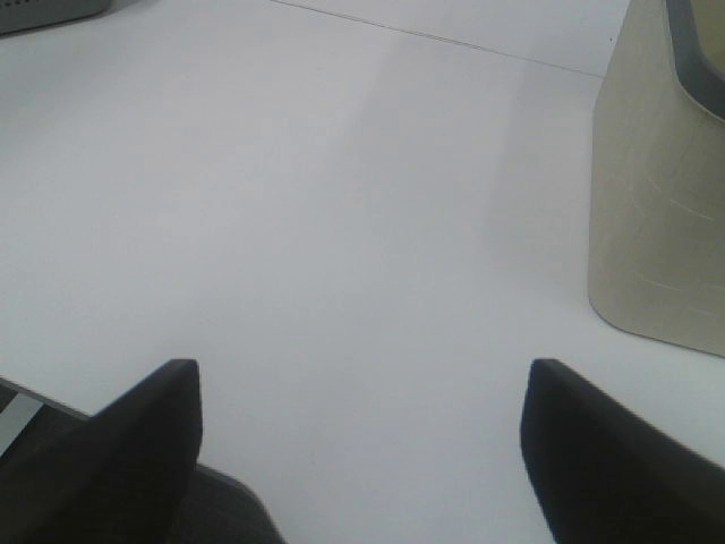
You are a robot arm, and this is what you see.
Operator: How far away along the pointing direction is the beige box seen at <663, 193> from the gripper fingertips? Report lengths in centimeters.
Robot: 23.0
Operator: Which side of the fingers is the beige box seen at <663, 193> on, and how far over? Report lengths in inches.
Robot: 7.3 right
